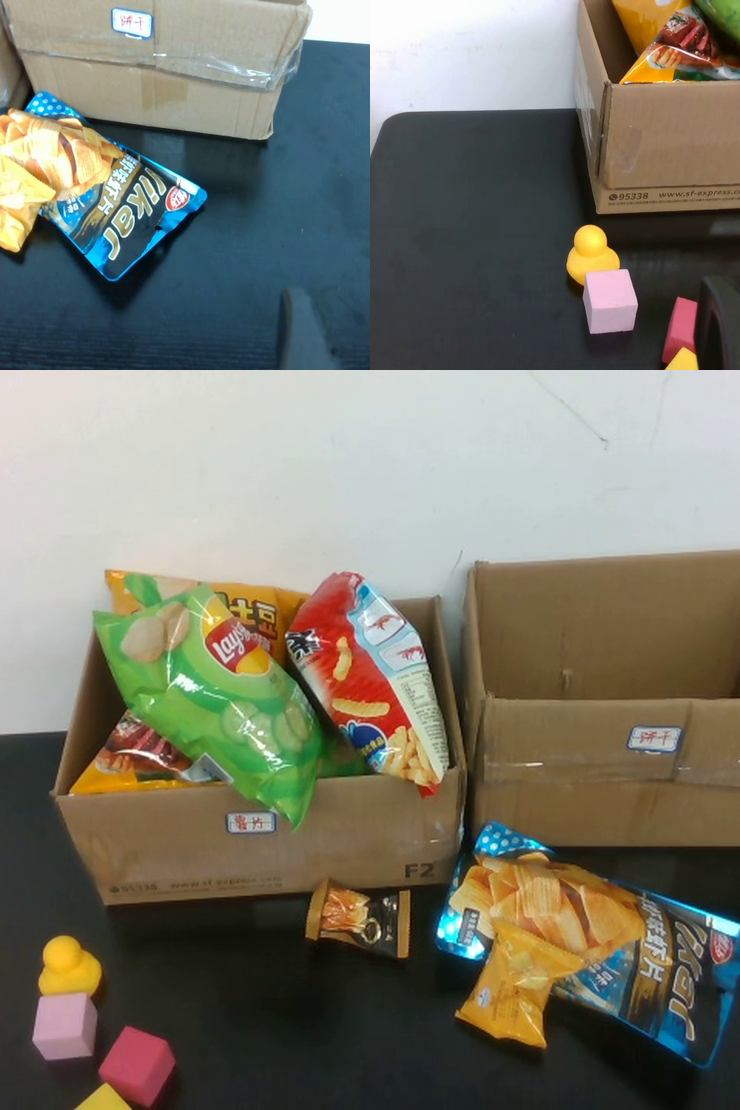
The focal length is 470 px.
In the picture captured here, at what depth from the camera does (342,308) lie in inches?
17.88

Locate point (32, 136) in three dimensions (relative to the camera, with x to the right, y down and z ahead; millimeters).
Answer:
(-157, -50, 485)

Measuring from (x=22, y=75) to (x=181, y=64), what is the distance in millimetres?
202

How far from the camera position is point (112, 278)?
416 mm

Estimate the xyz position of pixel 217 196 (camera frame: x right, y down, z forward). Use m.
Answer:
(0.036, 0.012, 0.519)

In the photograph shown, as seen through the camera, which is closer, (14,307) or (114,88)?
(14,307)

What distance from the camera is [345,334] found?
0.441 m

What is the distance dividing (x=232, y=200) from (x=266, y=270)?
0.088 meters

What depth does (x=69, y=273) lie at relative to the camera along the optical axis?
0.462m

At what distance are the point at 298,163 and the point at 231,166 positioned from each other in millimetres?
79

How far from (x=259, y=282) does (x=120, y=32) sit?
0.280 metres

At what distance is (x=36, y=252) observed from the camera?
0.473m

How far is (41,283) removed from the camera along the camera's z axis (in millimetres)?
456

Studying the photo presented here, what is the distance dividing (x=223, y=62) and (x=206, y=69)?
0.064 feet

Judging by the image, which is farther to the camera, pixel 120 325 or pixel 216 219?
pixel 216 219

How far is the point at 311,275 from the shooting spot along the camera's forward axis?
1.544 ft

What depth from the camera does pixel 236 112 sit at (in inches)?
20.86

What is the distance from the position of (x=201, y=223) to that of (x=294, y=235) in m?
0.100

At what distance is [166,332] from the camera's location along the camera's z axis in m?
0.434

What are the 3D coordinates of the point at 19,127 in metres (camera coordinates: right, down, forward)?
(-0.172, -0.060, 0.491)
